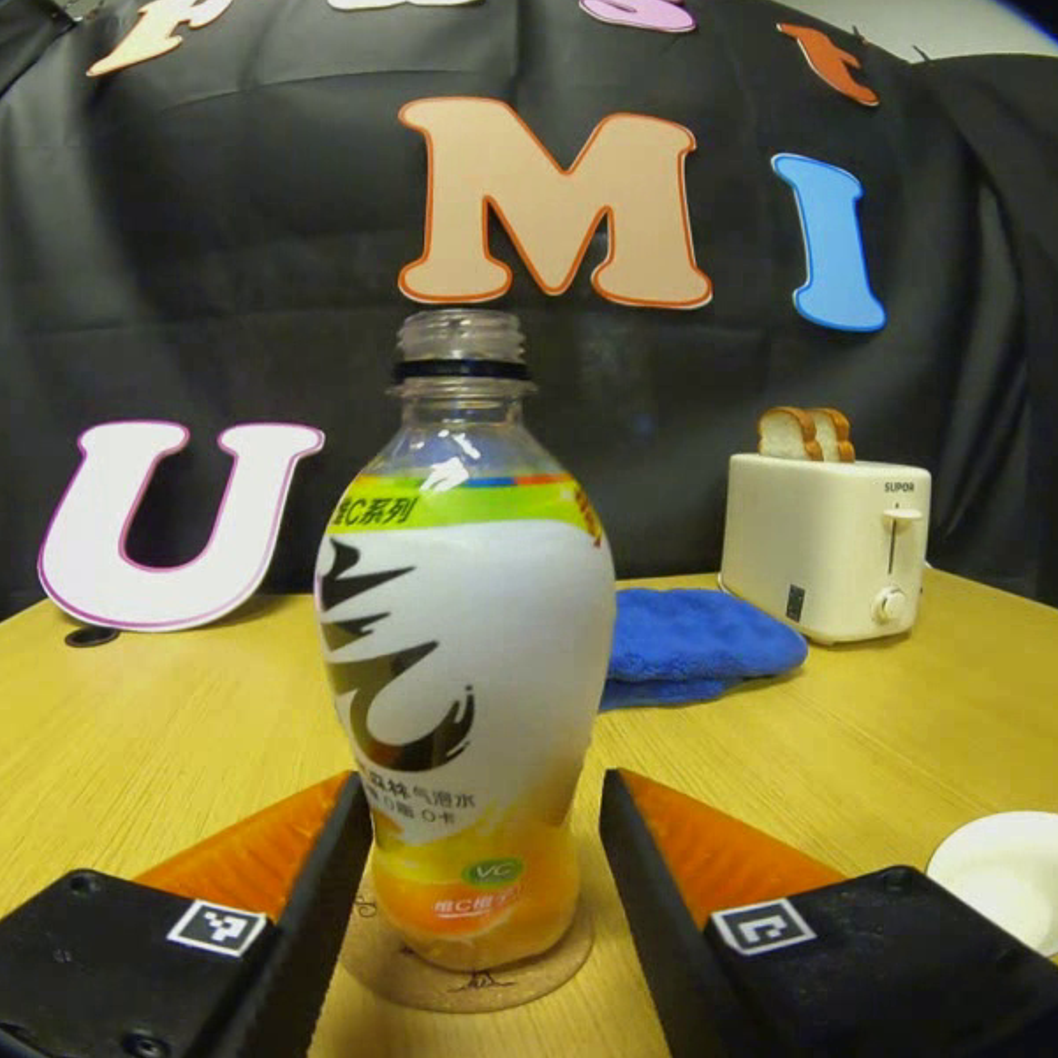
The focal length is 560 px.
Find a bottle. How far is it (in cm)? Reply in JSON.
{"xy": [462, 555], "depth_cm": 9.5}
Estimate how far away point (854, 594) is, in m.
0.368
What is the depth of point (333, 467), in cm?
56.4
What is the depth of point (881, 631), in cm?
37.0
